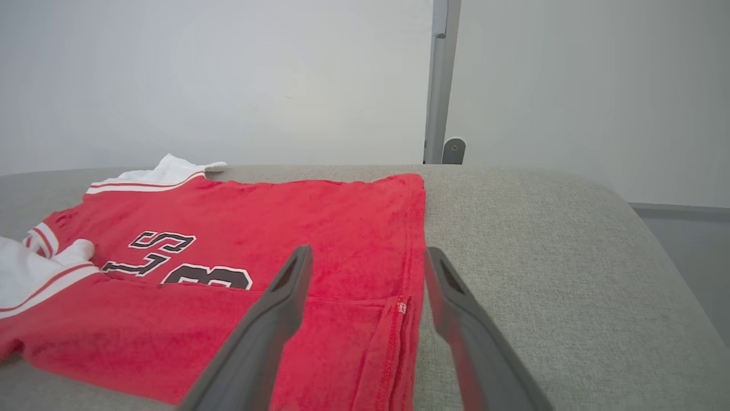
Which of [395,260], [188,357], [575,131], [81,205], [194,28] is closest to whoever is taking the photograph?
[188,357]

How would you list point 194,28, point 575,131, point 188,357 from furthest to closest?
1. point 575,131
2. point 194,28
3. point 188,357

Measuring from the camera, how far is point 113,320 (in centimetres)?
20.8

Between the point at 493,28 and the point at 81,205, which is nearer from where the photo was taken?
the point at 81,205

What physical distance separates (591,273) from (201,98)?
652mm

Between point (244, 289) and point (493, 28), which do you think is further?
point (493, 28)

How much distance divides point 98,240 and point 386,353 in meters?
0.333

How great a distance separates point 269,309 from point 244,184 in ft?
1.034

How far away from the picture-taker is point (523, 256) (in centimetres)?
25.6

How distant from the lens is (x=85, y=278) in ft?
0.768

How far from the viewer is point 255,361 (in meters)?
0.064

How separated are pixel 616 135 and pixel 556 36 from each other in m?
0.277

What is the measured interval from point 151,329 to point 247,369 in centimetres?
20.5

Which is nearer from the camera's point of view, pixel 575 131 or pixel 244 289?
pixel 244 289

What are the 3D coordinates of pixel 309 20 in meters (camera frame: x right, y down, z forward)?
(-0.087, -0.292, 0.439)

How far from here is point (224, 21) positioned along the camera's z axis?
44.6 cm

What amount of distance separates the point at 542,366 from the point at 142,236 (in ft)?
1.270

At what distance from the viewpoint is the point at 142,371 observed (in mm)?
193

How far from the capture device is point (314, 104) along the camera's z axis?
1.755 ft

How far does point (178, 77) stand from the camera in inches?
20.17

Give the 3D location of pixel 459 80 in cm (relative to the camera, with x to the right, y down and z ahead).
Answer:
(18.8, -24.3, 54.6)

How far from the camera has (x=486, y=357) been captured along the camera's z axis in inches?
2.62

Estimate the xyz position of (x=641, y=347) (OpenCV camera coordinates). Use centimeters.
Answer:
(20.1, 10.4, 19.2)
